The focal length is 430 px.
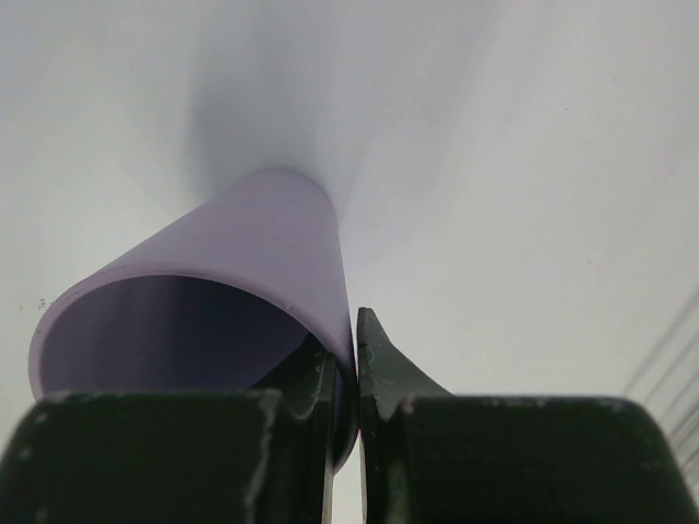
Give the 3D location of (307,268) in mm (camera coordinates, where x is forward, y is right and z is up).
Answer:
(115, -12, -1)

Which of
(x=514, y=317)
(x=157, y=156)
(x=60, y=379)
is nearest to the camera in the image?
(x=60, y=379)

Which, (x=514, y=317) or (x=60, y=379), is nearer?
(x=60, y=379)

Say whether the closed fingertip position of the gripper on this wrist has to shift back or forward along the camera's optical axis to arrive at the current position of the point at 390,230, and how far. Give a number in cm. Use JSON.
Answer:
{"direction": "forward", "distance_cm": 6.6}

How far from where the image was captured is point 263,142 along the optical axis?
7.79 inches

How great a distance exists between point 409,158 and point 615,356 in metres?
0.168

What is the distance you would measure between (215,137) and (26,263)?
13.5 centimetres

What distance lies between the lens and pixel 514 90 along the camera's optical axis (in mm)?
184

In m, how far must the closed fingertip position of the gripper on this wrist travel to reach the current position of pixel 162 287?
0.068

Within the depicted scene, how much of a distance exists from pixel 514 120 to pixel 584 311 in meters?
0.113

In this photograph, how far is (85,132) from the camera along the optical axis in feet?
0.653

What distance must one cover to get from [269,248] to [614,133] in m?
0.169

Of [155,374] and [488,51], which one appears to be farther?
[488,51]

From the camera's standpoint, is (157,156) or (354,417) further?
(157,156)

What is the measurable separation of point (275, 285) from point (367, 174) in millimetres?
120

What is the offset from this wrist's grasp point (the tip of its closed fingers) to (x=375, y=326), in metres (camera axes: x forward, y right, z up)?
(-0.029, 0.008, 0.000)

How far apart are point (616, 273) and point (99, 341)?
0.233 m

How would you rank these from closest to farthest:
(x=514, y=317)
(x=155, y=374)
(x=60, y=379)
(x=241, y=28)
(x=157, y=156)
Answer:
1. (x=60, y=379)
2. (x=155, y=374)
3. (x=241, y=28)
4. (x=157, y=156)
5. (x=514, y=317)

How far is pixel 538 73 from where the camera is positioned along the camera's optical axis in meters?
0.180

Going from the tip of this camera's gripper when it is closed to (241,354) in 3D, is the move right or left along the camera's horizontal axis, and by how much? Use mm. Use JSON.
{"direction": "left", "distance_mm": 42}

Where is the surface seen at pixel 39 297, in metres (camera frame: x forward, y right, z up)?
(0.242, -0.180, -0.018)

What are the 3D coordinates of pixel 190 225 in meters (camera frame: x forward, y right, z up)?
(0.119, -0.045, 0.011)

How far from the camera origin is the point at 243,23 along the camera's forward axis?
17.6cm

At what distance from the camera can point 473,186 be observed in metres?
0.203

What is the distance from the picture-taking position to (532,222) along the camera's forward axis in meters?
0.210

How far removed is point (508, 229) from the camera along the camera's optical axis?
0.212 m

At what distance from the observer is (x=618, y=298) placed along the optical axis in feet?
0.746
